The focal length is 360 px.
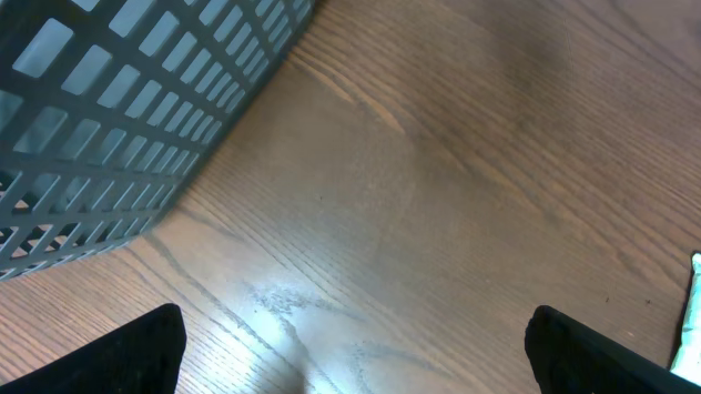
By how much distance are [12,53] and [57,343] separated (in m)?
0.372

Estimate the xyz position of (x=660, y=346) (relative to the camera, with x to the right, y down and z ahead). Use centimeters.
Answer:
(30.4, 14.7, 34.7)

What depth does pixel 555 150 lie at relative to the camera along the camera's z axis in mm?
363

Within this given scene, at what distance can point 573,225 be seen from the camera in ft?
1.173

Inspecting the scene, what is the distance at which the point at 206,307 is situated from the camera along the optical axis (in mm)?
374

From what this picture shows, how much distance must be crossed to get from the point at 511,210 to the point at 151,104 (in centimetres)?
32.6

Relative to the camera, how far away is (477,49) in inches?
14.67

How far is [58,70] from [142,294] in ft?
0.943

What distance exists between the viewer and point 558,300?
1.163 feet

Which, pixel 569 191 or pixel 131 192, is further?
pixel 569 191

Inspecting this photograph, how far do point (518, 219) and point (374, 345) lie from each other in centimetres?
19.4

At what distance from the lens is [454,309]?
0.360 metres

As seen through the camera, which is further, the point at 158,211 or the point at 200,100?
the point at 158,211

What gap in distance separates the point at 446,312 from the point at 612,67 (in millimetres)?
303

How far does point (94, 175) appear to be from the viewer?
22.5 cm

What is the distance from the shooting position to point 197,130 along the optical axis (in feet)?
0.997

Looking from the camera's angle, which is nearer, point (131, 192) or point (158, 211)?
point (131, 192)

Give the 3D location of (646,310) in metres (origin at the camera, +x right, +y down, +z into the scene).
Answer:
(0.292, 0.112, 0.349)

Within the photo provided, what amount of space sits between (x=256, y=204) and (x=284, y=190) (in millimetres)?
33

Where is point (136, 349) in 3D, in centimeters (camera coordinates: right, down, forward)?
(-4.7, 3.4, 7.9)

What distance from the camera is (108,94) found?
0.622ft
